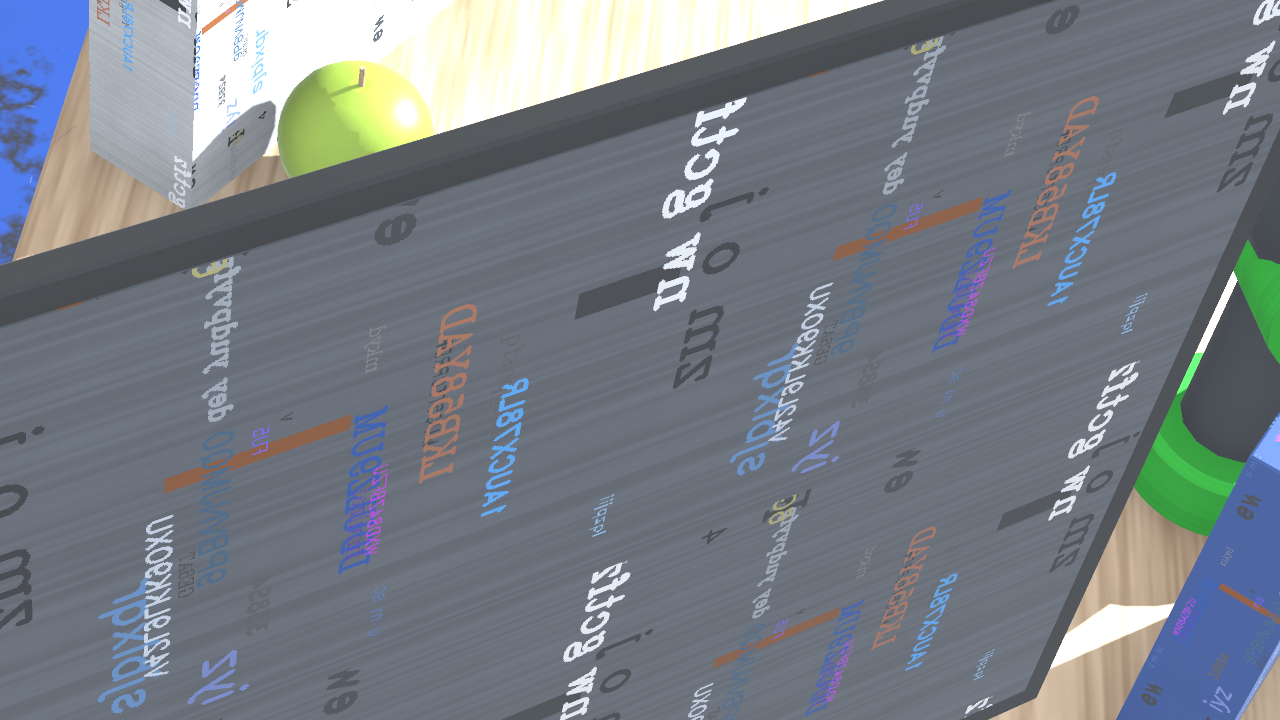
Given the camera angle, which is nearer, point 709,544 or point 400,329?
point 400,329

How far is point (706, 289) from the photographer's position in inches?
25.16

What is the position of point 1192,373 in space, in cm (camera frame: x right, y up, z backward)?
(23.4, -0.6, -114.0)

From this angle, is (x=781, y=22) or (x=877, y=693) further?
(x=781, y=22)

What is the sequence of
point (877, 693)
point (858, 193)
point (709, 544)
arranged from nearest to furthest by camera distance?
point (858, 193) → point (709, 544) → point (877, 693)

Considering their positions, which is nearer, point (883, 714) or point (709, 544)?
point (709, 544)

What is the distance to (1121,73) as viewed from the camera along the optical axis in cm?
66.7

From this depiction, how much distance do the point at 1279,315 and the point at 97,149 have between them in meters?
0.51

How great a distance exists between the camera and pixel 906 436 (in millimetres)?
749

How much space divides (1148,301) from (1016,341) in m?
0.05

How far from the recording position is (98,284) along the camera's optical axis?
0.52m

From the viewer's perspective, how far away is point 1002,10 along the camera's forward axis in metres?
0.62

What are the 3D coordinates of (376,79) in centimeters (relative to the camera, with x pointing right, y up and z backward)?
(-11.2, 11.9, -114.5)

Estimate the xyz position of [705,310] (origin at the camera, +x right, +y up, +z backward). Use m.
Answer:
(0.016, 0.012, -0.646)

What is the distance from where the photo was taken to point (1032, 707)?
1.06 meters

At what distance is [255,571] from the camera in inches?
24.62

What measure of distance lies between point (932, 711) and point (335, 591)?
31.4cm

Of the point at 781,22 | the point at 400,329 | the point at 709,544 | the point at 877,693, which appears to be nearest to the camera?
the point at 400,329

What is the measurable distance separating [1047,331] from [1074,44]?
0.12 metres

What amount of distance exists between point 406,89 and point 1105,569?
357 mm

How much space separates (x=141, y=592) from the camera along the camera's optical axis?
607 millimetres

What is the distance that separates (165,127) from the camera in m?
1.14

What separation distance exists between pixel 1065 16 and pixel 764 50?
0.09 meters
